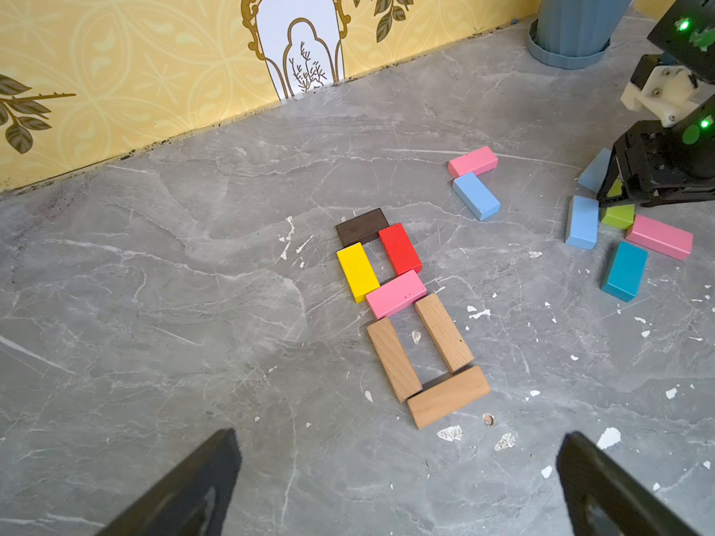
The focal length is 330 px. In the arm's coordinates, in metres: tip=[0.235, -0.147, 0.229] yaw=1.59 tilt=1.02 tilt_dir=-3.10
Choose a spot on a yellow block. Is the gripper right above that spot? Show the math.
Yellow block: pixel (355, 263)
Spot straight below the gripper: (400, 468)
Gap right in the image ≈ -0.047 m
Gap up in the image ≈ 0.186 m
Image right, in the arm's axes = (cos(yaw), sin(yaw)) = (cos(1.59), sin(1.59)) = (-0.019, 1.000)
Image up, in the arm's axes = (-sin(yaw), cos(yaw)) = (-1.000, -0.019)
Move = gap right · image right + gap up · image up = -0.047 · (-0.019, 1.000) + 0.186 · (-1.000, -0.019) = (-0.185, -0.051) m
New position = tip + move = (0.235, -0.147) + (-0.185, -0.051) = (0.050, -0.198) m
Distance to move = √((-0.185)² + (-0.051)²) = 0.192 m
Lined up (within 0.02 m)? 0.192 ≥ 0.02, so no
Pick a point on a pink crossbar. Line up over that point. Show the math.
Pink crossbar: pixel (649, 234)
Spot straight below the gripper: (400, 468)
Gap right in the image ≈ 0.281 m
Gap up in the image ≈ 0.211 m
Image right, in the arm's axes = (cos(yaw), sin(yaw)) = (cos(1.59), sin(1.59)) = (-0.019, 1.000)
Image up, in the arm's axes = (-sin(yaw), cos(yaw)) = (-1.000, -0.019)
Move = gap right · image right + gap up · image up = 0.281 · (-0.019, 1.000) + 0.211 · (-1.000, -0.019) = (-0.216, 0.277) m
New position = tip + move = (0.235, -0.147) + (-0.216, 0.277) = (0.019, 0.130) m
Distance to move = √((-0.216)² + 0.277²) = 0.351 m
Lined up before the move (within 0.02 m)? 0.351 ≥ 0.02, so no
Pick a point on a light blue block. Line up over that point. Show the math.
Light blue block: pixel (472, 191)
Spot straight below the gripper: (400, 468)
Gap right in the image ≈ 0.094 m
Gap up in the image ≈ 0.278 m
Image right, in the arm's axes = (cos(yaw), sin(yaw)) = (cos(1.59), sin(1.59)) = (-0.019, 1.000)
Image up, in the arm's axes = (-sin(yaw), cos(yaw)) = (-1.000, -0.019)
Move = gap right · image right + gap up · image up = 0.094 · (-0.019, 1.000) + 0.278 · (-1.000, -0.019) = (-0.280, 0.089) m
New position = tip + move = (0.235, -0.147) + (-0.280, 0.089) = (-0.045, -0.058) m
Distance to move = √((-0.280)² + 0.089²) = 0.294 m
Lined up before the move (within 0.02 m)? 0.294 ≥ 0.02, so no
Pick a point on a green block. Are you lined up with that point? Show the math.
Green block: pixel (616, 216)
Spot straight below the gripper: (400, 468)
Gap right in the image ≈ 0.253 m
Gap up in the image ≈ 0.234 m
Image right, in the arm's axes = (cos(yaw), sin(yaw)) = (cos(1.59), sin(1.59)) = (-0.019, 1.000)
Image up, in the arm's axes = (-sin(yaw), cos(yaw)) = (-1.000, -0.019)
Move = gap right · image right + gap up · image up = 0.253 · (-0.019, 1.000) + 0.234 · (-1.000, -0.019) = (-0.239, 0.249) m
New position = tip + move = (0.235, -0.147) + (-0.239, 0.249) = (-0.004, 0.102) m
Distance to move = √((-0.239)² + 0.249²) = 0.345 m
Lined up (within 0.02 m)? 0.345 ≥ 0.02, so no
